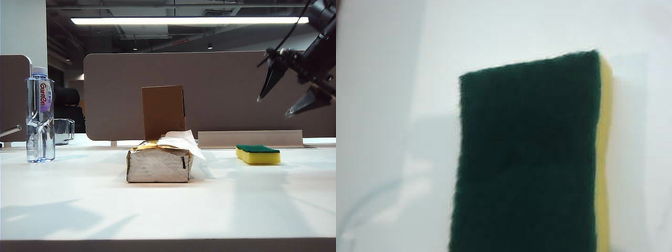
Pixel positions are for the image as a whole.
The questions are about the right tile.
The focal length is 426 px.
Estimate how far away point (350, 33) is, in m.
0.312
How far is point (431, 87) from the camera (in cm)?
26.6
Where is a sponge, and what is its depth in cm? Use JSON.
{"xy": [531, 183], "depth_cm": 19.2}
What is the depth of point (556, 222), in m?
0.183
